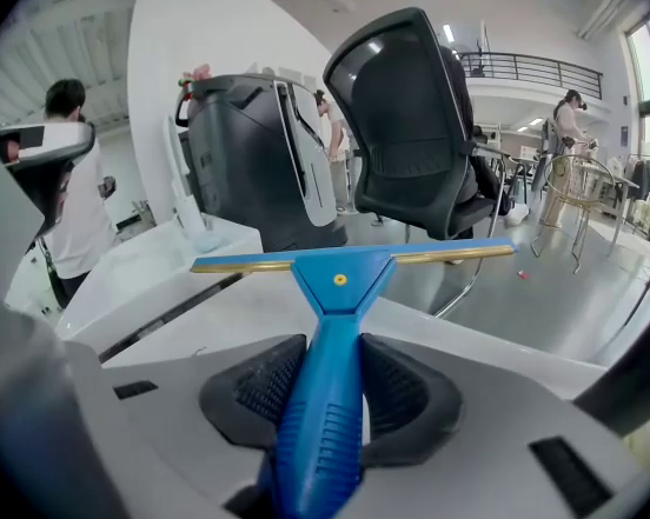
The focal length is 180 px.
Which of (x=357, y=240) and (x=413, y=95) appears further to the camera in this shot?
(x=357, y=240)

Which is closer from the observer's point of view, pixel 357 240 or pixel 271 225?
pixel 271 225

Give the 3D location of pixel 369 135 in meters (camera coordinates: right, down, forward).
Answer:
(0.169, -0.475, 0.584)

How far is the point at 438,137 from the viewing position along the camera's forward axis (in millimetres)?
379

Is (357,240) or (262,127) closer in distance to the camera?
(262,127)

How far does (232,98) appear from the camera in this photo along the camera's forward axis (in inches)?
20.31

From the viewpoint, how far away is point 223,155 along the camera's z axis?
2.039 ft

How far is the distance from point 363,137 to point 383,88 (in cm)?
25.5

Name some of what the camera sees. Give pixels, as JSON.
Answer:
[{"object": "ribbed handle", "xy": [326, 391]}, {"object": "blade", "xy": [352, 258]}]

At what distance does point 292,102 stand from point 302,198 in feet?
1.639

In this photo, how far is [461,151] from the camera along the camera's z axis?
14.12 inches

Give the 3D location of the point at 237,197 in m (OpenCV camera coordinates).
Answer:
(-0.383, -0.266, 0.706)

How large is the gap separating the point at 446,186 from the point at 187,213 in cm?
74.1

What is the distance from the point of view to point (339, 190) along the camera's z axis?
88.61 inches

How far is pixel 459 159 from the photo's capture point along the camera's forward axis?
0.375 m

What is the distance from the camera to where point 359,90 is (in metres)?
0.434

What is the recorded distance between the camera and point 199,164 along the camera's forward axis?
0.755 meters

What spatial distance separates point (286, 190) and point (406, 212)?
22.81 inches
